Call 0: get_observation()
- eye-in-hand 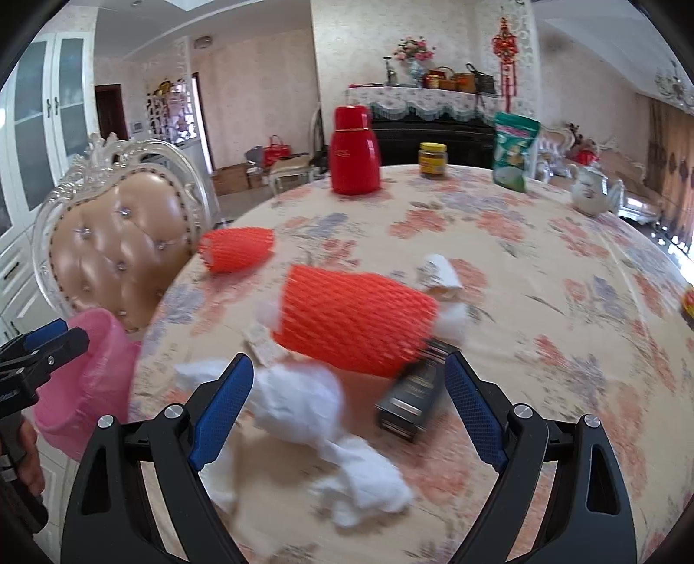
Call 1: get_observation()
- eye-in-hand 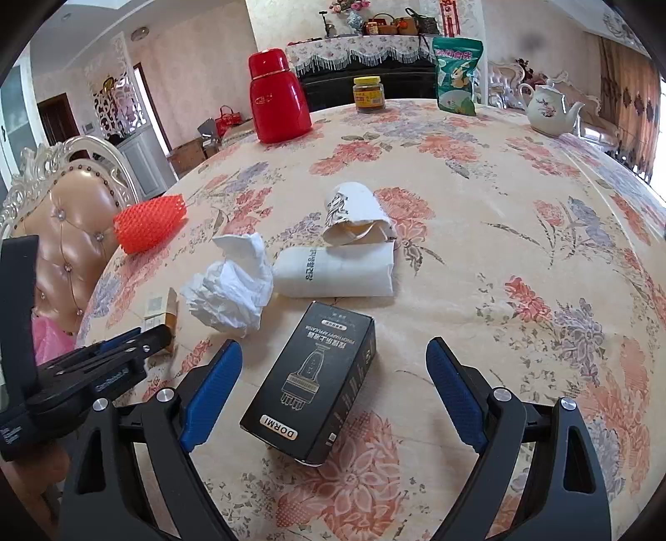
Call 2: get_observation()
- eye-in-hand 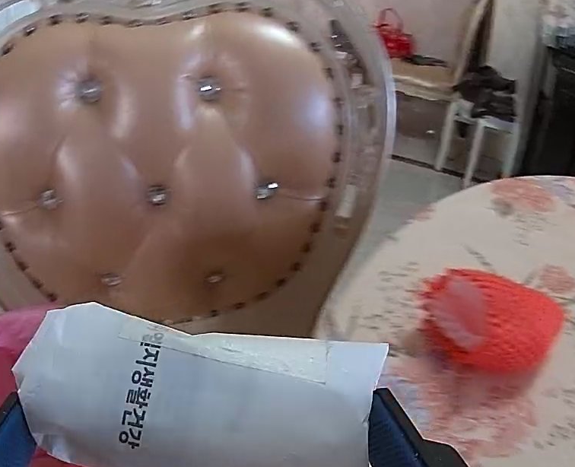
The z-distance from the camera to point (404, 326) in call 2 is thirty-seven centimetres.
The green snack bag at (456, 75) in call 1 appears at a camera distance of forty-eight centimetres.
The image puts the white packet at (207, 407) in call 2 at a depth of ten centimetres.
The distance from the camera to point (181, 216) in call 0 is fifty-five centimetres.
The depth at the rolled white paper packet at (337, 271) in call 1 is nineteen centimetres.
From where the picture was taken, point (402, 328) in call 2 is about thirty-seven centimetres away.
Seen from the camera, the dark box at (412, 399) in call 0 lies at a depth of eighteen centimetres.
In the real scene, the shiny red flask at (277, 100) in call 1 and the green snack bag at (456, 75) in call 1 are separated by forty-eight centimetres, point to point.
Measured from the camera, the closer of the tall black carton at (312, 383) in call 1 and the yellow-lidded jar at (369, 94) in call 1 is the tall black carton.
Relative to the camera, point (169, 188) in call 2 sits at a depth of forty-nine centimetres.
